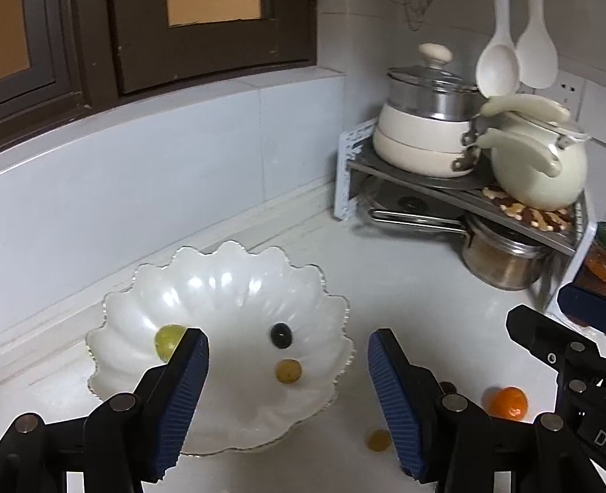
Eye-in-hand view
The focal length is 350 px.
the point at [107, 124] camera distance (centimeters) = 33
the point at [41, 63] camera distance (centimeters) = 32
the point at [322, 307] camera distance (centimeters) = 39
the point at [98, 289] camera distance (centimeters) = 40
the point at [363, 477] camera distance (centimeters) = 28
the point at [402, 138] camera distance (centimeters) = 47
